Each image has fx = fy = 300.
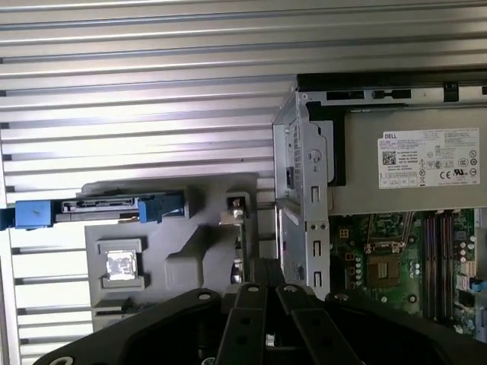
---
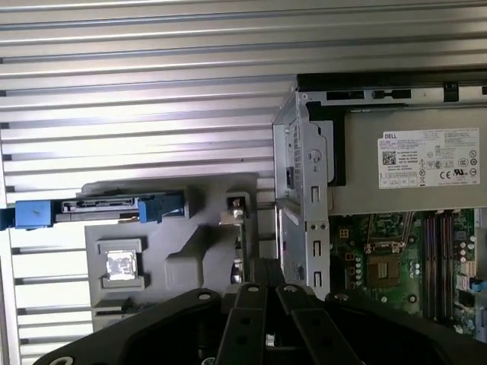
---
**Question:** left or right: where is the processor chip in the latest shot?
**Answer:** Left

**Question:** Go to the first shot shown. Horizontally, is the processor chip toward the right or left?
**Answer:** Left

